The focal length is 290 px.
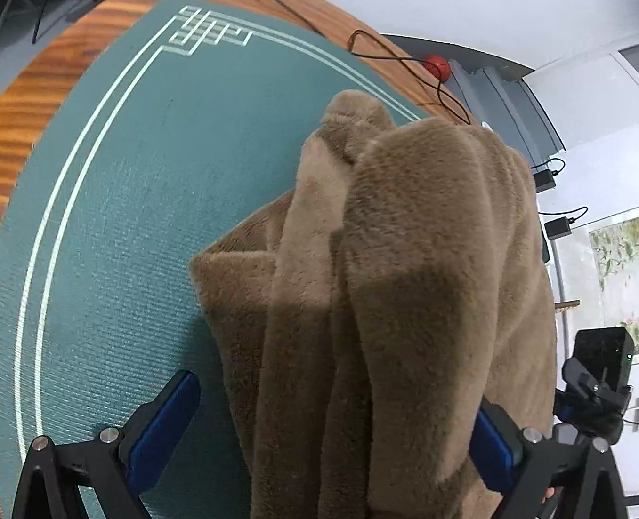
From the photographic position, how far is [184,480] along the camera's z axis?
0.089 metres

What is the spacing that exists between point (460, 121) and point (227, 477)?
0.552 m

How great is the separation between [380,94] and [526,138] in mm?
1453

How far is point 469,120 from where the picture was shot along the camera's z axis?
449 mm

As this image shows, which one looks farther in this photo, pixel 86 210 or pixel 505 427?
pixel 86 210

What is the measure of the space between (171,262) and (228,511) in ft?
0.402

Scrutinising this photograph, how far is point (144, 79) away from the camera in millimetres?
129

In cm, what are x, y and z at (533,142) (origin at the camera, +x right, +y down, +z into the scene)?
(112.0, -66.0, 112.9)

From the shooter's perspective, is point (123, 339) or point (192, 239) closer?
point (123, 339)

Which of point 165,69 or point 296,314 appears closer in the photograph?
point 296,314

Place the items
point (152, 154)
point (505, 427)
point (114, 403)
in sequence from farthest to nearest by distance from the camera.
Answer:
point (152, 154), point (114, 403), point (505, 427)

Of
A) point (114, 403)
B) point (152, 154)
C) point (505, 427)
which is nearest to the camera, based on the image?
point (505, 427)

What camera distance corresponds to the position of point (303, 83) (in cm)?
20.1

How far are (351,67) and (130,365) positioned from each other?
31.1 cm

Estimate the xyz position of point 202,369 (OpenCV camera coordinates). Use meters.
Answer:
(-0.052, 0.047, 0.112)

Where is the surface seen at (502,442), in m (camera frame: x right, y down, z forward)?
(0.051, 0.049, 0.056)

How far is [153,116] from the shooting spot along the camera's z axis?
0.420 feet

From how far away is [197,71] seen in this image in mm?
151

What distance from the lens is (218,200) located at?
0.138 m

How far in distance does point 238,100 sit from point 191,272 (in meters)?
0.123

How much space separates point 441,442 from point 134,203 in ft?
0.493

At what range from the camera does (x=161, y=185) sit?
4.85 inches

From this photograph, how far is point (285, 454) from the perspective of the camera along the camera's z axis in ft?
0.257
